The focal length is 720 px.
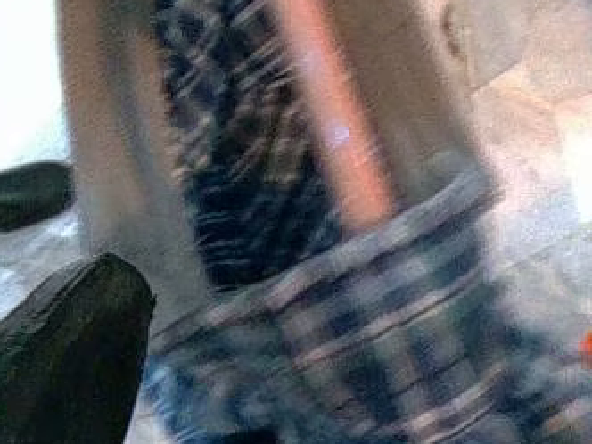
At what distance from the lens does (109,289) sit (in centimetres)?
9.0

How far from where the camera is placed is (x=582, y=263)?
0.92 metres

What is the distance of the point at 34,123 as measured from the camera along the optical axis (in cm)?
88.7

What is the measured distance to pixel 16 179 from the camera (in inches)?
32.21

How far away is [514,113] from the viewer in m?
0.98

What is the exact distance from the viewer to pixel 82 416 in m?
0.08

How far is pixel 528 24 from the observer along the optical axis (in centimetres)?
102.7

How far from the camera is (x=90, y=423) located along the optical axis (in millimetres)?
79
